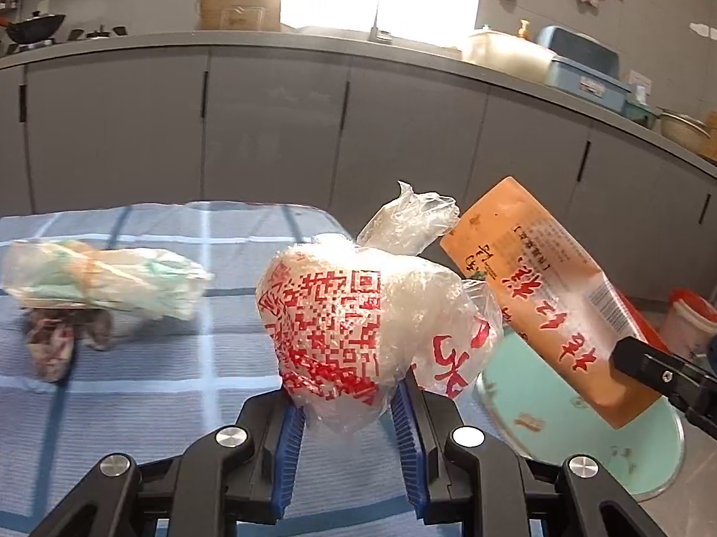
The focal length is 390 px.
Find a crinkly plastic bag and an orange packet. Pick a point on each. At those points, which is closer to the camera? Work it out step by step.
Crinkly plastic bag: pixel (350, 314), depth ≈ 10.2 cm
Orange packet: pixel (553, 294), depth ≈ 18.9 cm
Depths: 10.2 < 18.9
Answer: crinkly plastic bag
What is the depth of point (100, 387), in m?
0.21
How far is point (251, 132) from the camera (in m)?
1.12
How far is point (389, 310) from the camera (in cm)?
10.1
